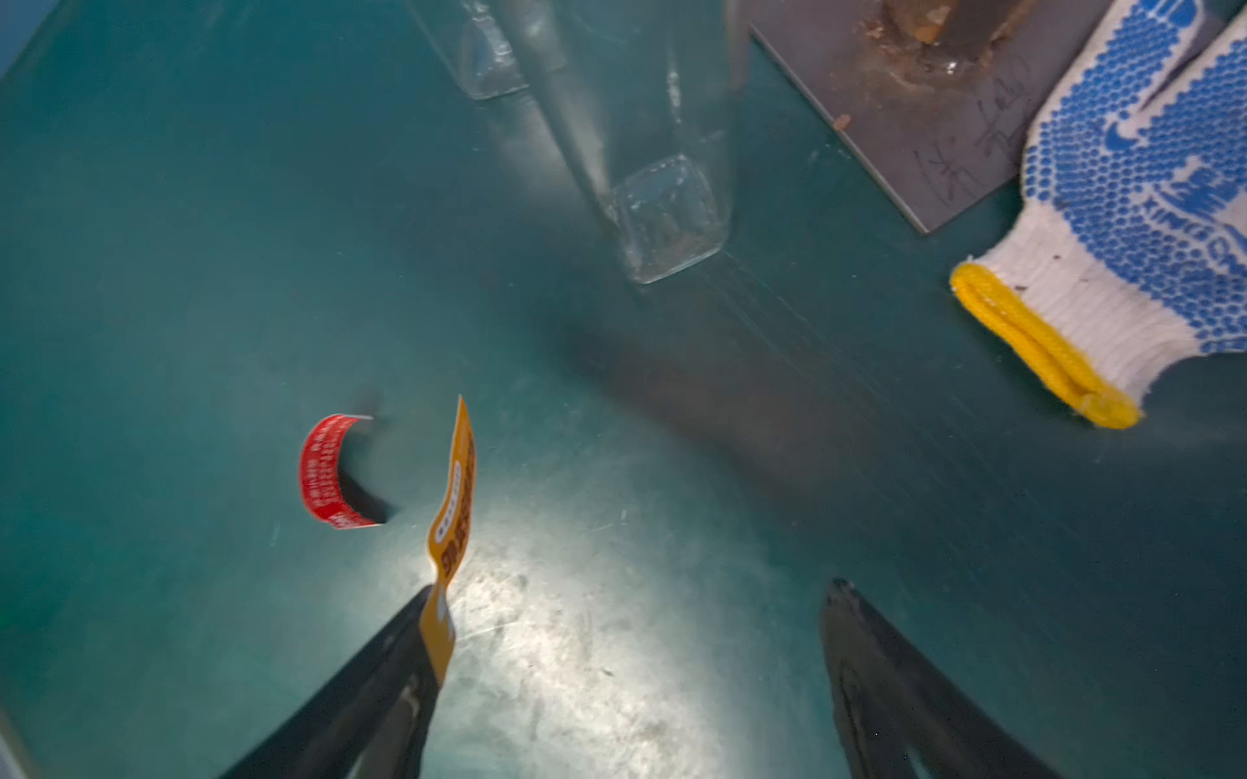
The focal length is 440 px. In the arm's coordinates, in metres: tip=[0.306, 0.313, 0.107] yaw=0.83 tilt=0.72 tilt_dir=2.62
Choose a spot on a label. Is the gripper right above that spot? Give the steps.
Label: at (322, 447)
Where the gripper would land: (666, 545)
Error right in the image ~ -0.168 m
Error up in the image ~ 0.037 m
Image right, in the arm's axes = (cos(yaw), sin(yaw)) = (cos(0.83), sin(0.83)) = (0.675, 0.738)
Image up, in the arm's axes = (-sin(yaw), cos(yaw)) = (-0.738, 0.675)
Move = error right * image right + error up * image up = -0.168 * (0.675, 0.738) + 0.037 * (-0.738, 0.675) = (-0.141, -0.099) m
Goal = tip + move = (0.306, 0.313) + (-0.141, -0.099) = (0.165, 0.214) m
Length of the move = sqrt((-0.141)**2 + (-0.099)**2) = 0.172 m
Lined up (within 0.02 m)? 0.172 >= 0.02, so no
